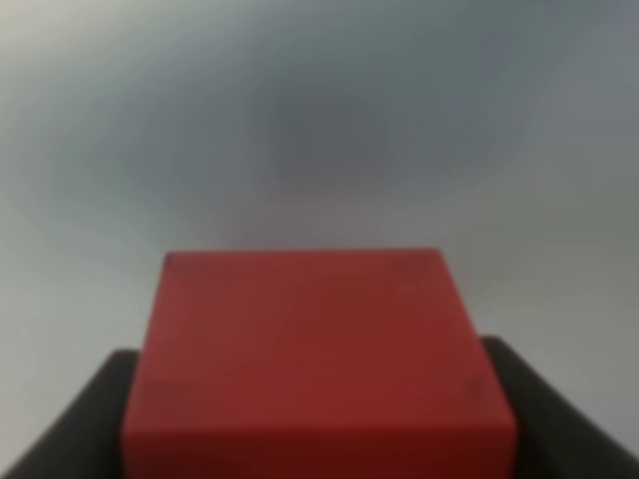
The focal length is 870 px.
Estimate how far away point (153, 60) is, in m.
0.15
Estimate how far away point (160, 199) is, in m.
0.16
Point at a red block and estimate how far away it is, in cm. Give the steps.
Position in the image: (306, 379)
Edge pixels: (136, 379), (495, 379)
Apparent span = 495 - 136 = 359 px
Real span: about 4.6 cm
Depth = focal length * real span / apparent span = 870 * 4.6 / 359 = 11.1 cm
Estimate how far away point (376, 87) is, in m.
0.16
